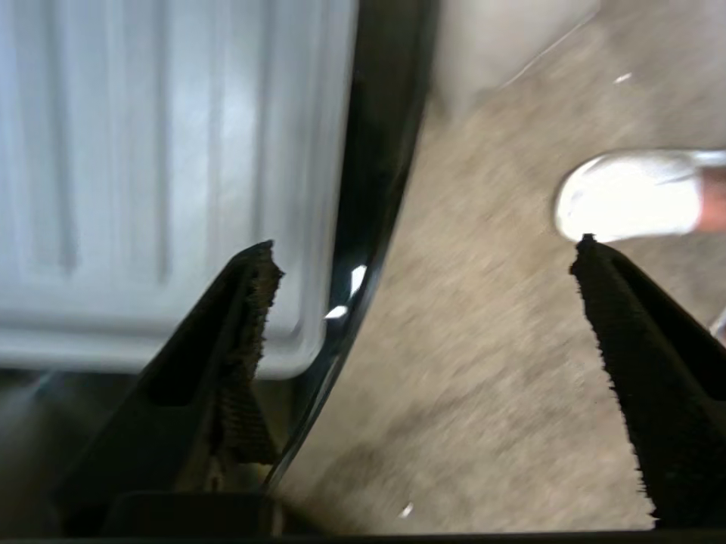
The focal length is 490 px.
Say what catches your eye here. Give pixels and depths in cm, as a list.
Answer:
- lid (106, 152): 17.0 cm

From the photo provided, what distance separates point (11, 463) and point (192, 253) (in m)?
0.128

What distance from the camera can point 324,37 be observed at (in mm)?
163

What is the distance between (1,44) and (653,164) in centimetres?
62.1

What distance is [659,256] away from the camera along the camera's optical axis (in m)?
0.644

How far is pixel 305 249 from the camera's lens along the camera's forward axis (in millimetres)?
187

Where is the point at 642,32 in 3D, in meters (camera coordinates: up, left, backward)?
(0.280, -0.325, -0.552)

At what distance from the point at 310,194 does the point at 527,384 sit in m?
0.601

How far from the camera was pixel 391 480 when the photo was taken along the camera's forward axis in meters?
0.719

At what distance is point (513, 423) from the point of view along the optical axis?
2.324 feet

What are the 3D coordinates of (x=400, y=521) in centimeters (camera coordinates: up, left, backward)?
(-38.4, -5.7, -74.4)

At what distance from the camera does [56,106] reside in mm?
164

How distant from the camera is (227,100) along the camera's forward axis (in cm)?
16.8

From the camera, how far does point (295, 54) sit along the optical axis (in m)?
0.164

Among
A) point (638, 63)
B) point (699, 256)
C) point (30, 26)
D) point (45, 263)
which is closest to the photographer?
point (30, 26)

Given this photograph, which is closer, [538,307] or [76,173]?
[76,173]

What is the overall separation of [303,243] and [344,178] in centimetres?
2.9

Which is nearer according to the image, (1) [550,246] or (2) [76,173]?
(2) [76,173]
